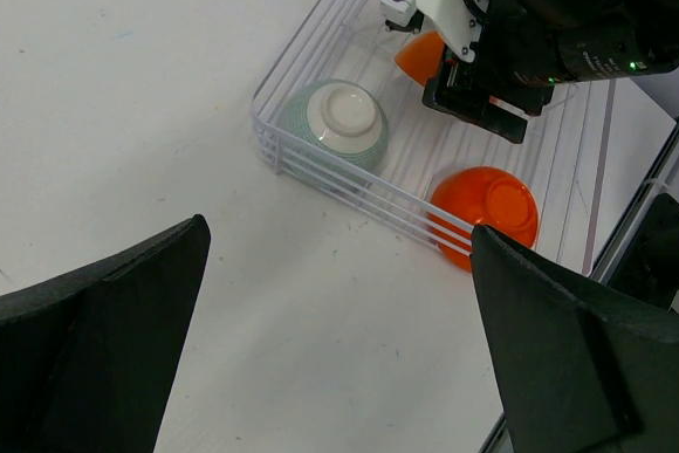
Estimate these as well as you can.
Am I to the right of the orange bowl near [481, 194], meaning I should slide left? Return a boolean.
False

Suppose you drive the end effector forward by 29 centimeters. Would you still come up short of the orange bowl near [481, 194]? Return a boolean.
False

